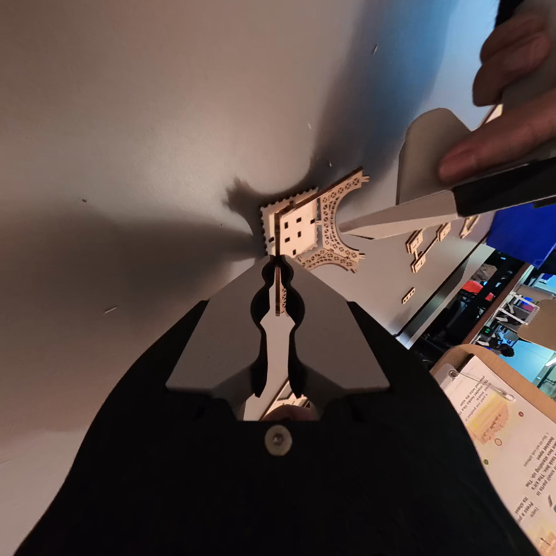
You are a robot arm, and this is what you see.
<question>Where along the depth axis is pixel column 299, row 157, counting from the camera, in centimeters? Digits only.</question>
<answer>14.0</answer>
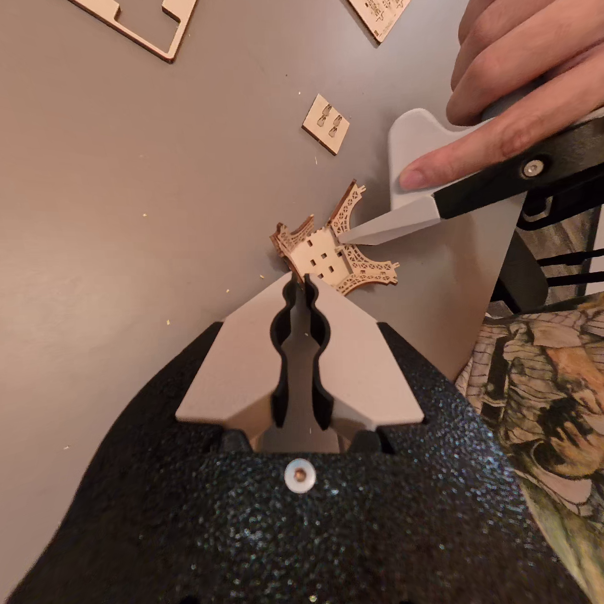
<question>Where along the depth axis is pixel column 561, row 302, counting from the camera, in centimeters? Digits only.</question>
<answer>25.5</answer>
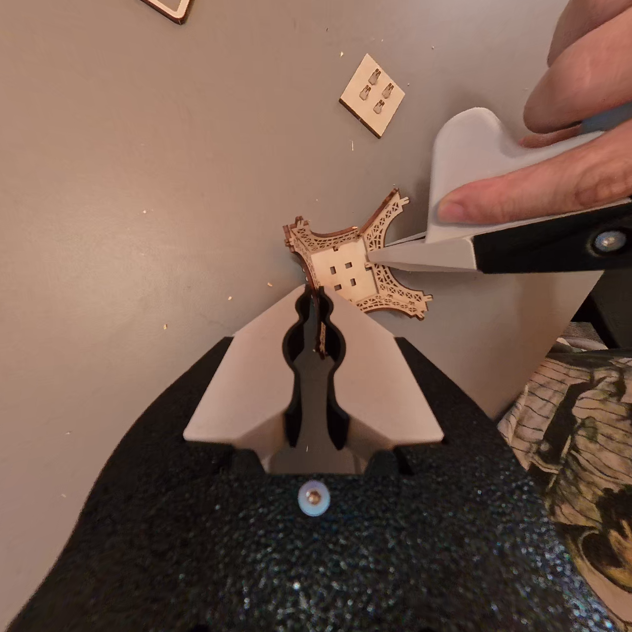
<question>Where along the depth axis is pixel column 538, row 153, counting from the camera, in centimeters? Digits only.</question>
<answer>9.0</answer>
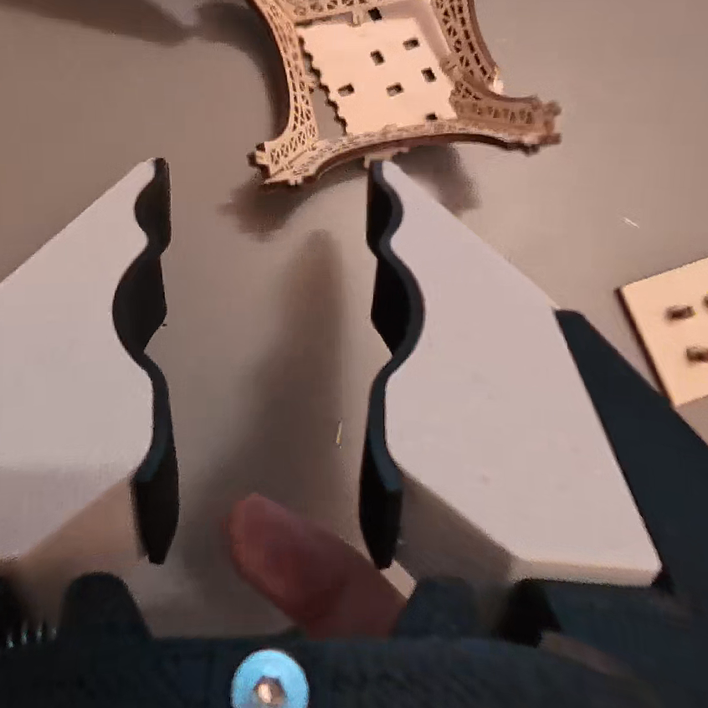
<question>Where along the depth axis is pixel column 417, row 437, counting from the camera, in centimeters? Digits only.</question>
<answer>7.9</answer>
